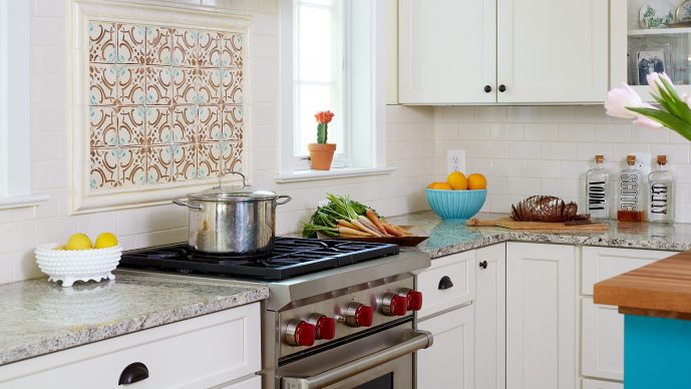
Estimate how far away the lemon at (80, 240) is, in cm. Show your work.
Opposite edges: (64, 244), (92, 244)
Physical size ≈ 7.4 cm
Size in the image = 92 − 64 = 28 px
Focal length ≈ 990 px
Distance from the camera = focal length × physical size / size in the image = 990 × 7.4 / 28 = 261.6 cm
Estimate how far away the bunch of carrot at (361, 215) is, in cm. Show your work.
Opposite edges: (303, 231), (409, 232)
Physical size ≈ 37.3 cm
Size in the image = √((409 − 303)² + (232 − 231)²) = 106 px
Distance from the camera = focal length × physical size / size in the image = 990 × 37.3 / 106 = 348.4 cm
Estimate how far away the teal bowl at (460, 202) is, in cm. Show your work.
Opposite edges: (425, 198), (486, 198)
Physical size ≈ 25.6 cm
Size in the image = 486 − 425 = 61 px
Distance from the camera = focal length × physical size / size in the image = 990 × 25.6 / 61 = 415.5 cm
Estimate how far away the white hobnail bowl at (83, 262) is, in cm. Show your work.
Opposite edges: (35, 258), (121, 259)
Physical size ≈ 22.2 cm
Size in the image = √((121 − 35)² + (259 − 258)²) = 86 px
Distance from the camera = focal length × physical size / size in the image = 990 × 22.2 / 86 = 255.6 cm
